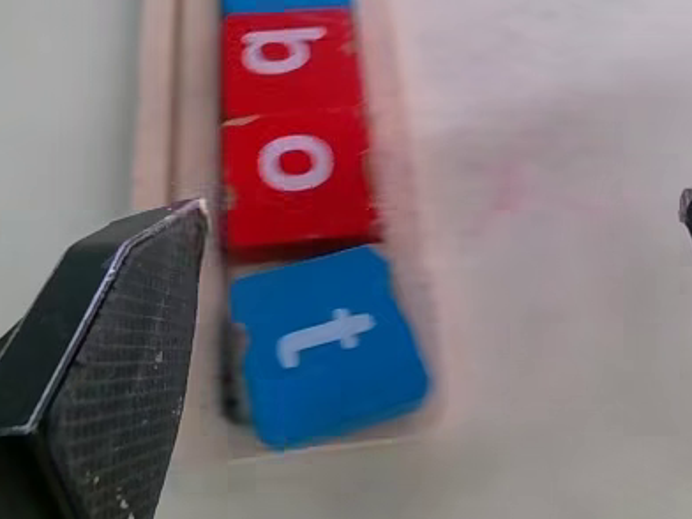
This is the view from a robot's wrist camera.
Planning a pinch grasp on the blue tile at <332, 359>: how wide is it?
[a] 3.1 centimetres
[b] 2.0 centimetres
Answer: a
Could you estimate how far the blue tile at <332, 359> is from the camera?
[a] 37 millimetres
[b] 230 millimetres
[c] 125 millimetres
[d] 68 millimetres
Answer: c
